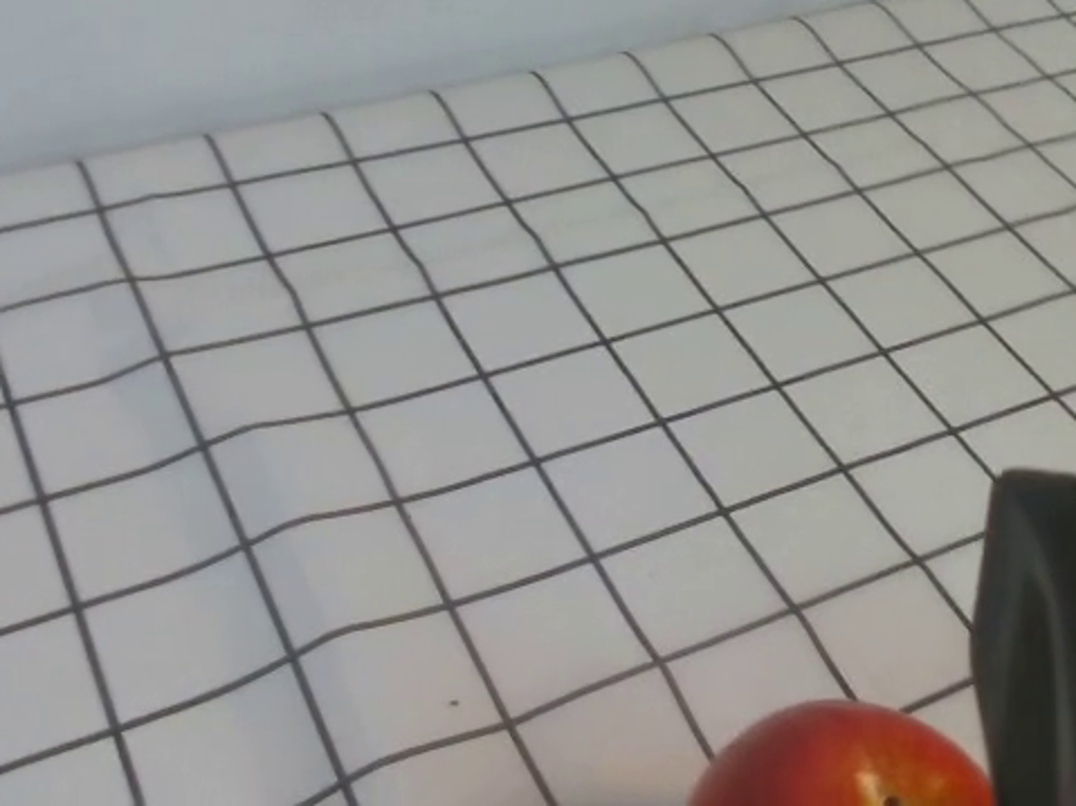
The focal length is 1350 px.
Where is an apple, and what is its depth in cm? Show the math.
Pixel: (841, 759)
Edge pixels: (719, 753), (964, 753)
Span in pixels = 964 - 719 = 245 px
Actual span: about 5.6 cm
Depth = focal length * actual span / span in pixels = 1350 * 5.6 / 245 = 30.9 cm
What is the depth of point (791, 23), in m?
0.647
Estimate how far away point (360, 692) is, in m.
0.374
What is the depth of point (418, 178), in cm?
53.3
